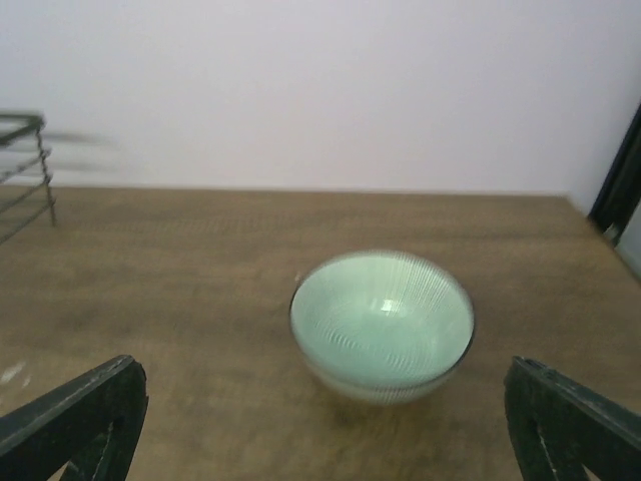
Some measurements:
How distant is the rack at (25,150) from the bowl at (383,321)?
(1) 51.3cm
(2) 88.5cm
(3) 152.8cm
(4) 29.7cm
1

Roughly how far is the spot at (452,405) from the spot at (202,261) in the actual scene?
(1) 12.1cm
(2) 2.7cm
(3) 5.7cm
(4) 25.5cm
4

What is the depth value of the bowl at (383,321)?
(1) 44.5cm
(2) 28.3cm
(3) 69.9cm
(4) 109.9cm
2

